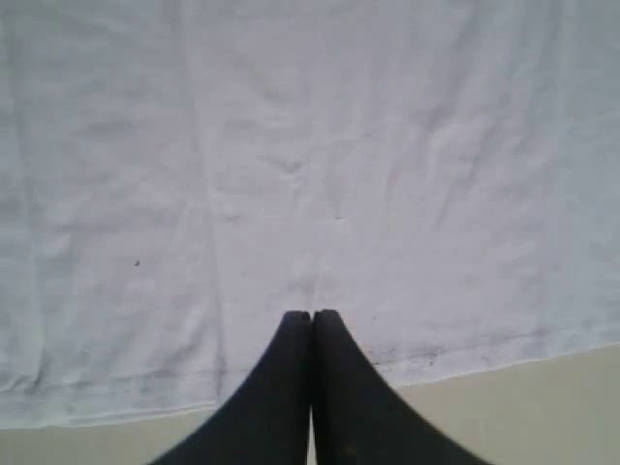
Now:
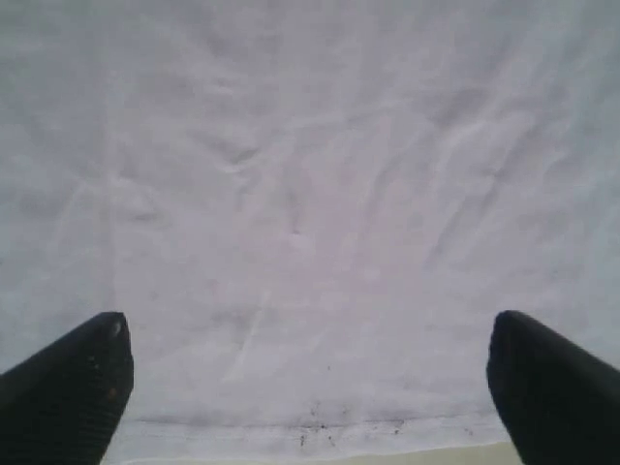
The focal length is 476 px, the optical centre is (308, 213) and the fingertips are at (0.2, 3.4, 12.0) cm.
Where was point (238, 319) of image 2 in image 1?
[306, 286]
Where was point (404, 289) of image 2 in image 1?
[418, 252]
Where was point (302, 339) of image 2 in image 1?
[352, 297]
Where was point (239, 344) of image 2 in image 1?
[308, 304]
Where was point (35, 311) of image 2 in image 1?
[166, 294]
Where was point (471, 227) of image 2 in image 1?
[460, 201]
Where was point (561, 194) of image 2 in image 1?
[520, 170]
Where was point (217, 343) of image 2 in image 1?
[293, 305]
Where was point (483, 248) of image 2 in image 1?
[470, 215]
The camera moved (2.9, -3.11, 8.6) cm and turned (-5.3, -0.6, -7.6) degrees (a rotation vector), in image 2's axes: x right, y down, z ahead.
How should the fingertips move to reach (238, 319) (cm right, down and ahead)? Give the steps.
Same point in image 1: (306, 286)
Lens distortion: small
With the camera's turn undone = (306, 286) rotated by (5.3, 0.6, 7.6) degrees = (304, 241)
Disparity in y = 241 − 319 = -78 px
Pixels from centre = 241 − 213 = 28 px
Depth = (focal length × move down − pixels from centre × move ahead) ÷ disparity = (476 × (-3.11) − 28 × 8.6) ÷ (-78) = (-1480.36 − 240.8) ÷ (-78) = -1721.16 ÷ (-78) = 22.1 cm
Right of the camera = (x − centre x) × depth ÷ focal length = (238 − 308) × 22.1 ÷ 476 = -3.2 cm
Down from the camera = (y − centre y) × depth ÷ focal length = (319 − 213) × 22.1 ÷ 476 = 4.9 cm
From the fingertips = (right, down, depth) − fingertips = (-3.2, 4.9, 22.1) − (0.2, 3.4, 12.0) = (-3.4, 1.5, 10.1) cm
Between the fingers? no
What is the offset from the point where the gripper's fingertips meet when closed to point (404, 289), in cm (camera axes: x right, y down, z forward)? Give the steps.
Same point in image 1: (418, 252)
Lens distortion: small
With the camera's turn undone = (418, 252) rotated by (5.3, 0.6, 7.6) degrees = (420, 223)
Disparity in y = 223 − 289 = -66 px
Pixels from centre = 223 − 213 = 10 px
Depth = (focal length × move down − pixels from centre × move ahead) ÷ disparity = (476 × (-3.11) − 10 × 8.6) ÷ (-66) = (-1480.36 − 86) ÷ (-66) = -1566.36 ÷ (-66) = 23.7 cm
Right of the camera = (x − centre x) × depth ÷ focal length = (404 − 308) × 23.7 ÷ 476 = 4.8 cm
Down from the camera = (y − centre y) × depth ÷ focal length = (289 − 213) × 23.7 ÷ 476 = 3.8 cm
From the fingertips = (right, down, depth) − fingertips = (4.8, 3.8, 23.7) − (0.2, 3.4, 12.0) = (4.6, 0.4, 11.7) cm
Between the fingers? no
